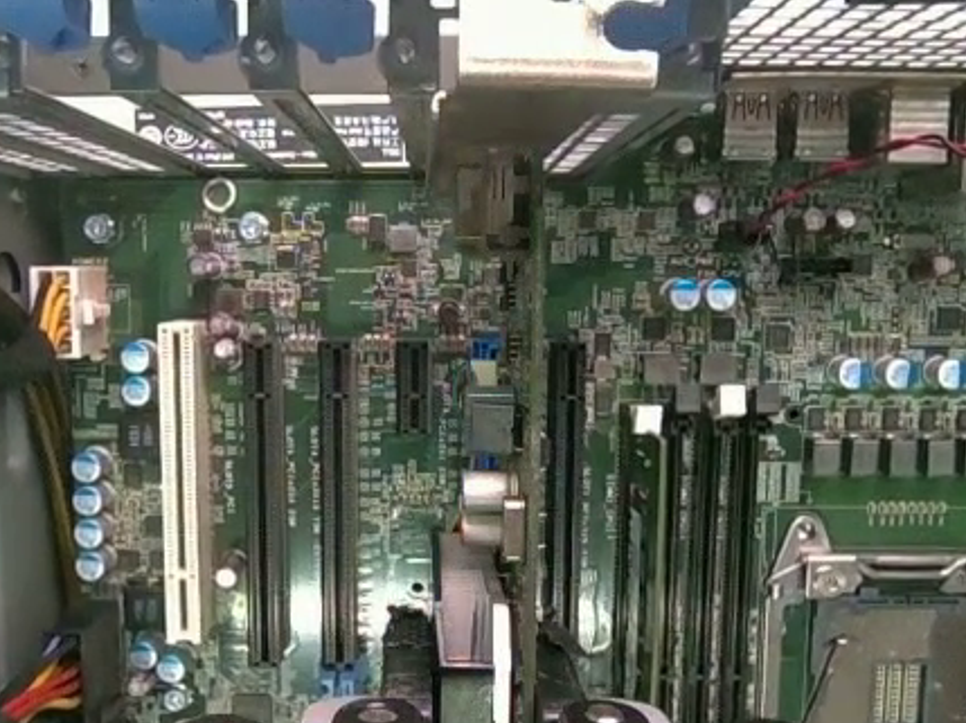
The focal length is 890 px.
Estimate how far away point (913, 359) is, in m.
0.24
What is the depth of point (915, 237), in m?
0.23
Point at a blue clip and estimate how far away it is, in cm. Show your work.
Position in the image: (179, 12)
Opposite edges: (136, 15), (231, 1)
Size in pixels = √((231 − 136)² + (15 − 1)²) = 96 px
Real size ≈ 1.3 cm
Depth = focal length × real size / size in pixels = 890 × 1.3 / 96 = 12.1 cm
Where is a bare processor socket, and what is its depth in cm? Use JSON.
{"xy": [897, 665], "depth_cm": 24.6}
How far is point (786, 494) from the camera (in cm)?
24.3
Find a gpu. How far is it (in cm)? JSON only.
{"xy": [473, 721], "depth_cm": 12.5}
